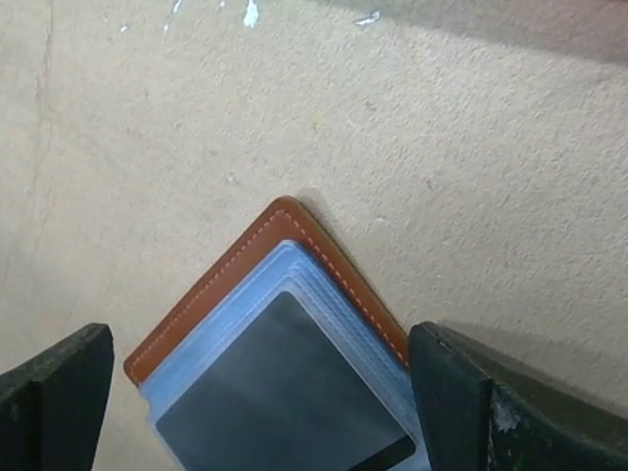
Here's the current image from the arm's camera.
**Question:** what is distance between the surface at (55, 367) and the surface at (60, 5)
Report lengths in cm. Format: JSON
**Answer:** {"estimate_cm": 15.4}

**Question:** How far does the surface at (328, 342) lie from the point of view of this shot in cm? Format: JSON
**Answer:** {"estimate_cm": 15.5}

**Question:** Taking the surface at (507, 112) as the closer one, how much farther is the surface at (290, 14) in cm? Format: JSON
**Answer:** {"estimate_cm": 2.5}

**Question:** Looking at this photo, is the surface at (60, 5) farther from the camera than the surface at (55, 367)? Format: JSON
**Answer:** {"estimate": true}

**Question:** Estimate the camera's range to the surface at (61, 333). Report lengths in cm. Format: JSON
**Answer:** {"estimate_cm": 24.7}

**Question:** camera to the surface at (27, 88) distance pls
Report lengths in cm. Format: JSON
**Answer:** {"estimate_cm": 22.7}

